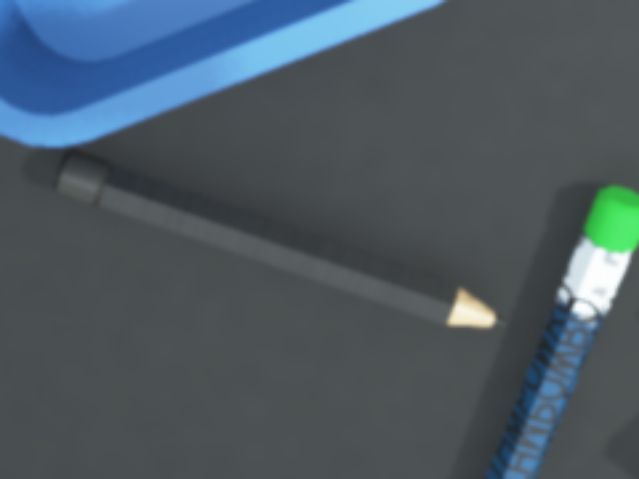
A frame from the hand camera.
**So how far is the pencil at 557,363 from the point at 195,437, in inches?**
3.1 inches.

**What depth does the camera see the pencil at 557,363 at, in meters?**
0.237 meters.

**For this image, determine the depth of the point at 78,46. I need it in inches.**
8.7 inches.

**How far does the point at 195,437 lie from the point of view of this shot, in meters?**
0.264 meters.

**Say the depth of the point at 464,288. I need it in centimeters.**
24.1 centimeters.

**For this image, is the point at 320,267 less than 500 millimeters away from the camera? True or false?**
True.

